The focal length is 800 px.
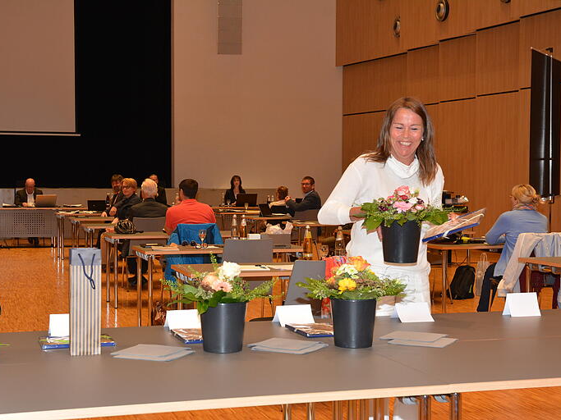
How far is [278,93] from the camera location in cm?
1819

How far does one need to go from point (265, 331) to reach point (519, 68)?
423 inches

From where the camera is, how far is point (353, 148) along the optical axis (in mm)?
18212

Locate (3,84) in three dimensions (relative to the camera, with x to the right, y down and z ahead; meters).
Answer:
(-5.62, -2.56, 16.19)

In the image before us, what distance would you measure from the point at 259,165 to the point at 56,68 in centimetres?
483

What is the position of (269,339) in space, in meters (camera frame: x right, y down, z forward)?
(-0.04, 0.43, 2.65)

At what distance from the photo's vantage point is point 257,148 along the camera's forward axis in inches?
711

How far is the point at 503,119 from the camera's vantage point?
13.0 m

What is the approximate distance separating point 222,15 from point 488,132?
6.94 m

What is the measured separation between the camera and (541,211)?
12134mm

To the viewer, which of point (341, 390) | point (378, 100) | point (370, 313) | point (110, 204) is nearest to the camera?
point (341, 390)

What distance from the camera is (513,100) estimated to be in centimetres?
1279

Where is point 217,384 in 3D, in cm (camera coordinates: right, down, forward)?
(-16, 45, 206)

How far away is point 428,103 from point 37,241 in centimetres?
783

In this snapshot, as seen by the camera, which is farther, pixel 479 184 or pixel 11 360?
pixel 479 184

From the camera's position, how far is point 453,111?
1440 cm

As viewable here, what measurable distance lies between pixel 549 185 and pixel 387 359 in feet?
30.5

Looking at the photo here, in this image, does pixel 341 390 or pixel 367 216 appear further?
pixel 367 216

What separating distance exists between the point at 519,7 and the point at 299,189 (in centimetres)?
726

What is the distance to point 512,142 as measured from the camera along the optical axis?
1282 cm

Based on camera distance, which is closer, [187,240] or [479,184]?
[187,240]

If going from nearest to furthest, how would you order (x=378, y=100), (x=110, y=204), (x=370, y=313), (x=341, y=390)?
1. (x=341, y=390)
2. (x=370, y=313)
3. (x=110, y=204)
4. (x=378, y=100)

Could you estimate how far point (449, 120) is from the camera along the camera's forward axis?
47.7ft
